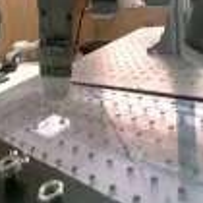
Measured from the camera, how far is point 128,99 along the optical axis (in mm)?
377

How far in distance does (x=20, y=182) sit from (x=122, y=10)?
2869 mm

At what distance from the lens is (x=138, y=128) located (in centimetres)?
30.1

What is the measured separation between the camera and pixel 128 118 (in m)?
0.325

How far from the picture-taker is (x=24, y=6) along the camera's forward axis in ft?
9.135

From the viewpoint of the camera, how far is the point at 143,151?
0.261 m

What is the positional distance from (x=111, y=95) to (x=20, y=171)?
18.1 cm

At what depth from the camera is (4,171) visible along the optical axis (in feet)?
0.771

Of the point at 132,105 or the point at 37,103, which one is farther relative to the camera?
the point at 37,103

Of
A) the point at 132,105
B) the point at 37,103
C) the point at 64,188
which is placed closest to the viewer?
the point at 64,188

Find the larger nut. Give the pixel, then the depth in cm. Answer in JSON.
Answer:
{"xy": [12, 165], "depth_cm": 24.1}

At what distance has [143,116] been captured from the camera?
12.67 inches

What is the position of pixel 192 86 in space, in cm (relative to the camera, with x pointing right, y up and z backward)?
(12.5, 1.6, -37.3)

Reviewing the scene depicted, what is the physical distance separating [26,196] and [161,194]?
111 millimetres

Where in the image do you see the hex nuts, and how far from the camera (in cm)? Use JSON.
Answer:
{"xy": [53, 192], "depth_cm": 19.6}

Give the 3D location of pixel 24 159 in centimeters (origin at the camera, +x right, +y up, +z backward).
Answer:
(-8.0, -4.5, -27.1)

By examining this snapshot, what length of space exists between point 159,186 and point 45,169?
0.349 ft

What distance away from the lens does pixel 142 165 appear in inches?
9.58

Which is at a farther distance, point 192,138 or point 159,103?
point 159,103
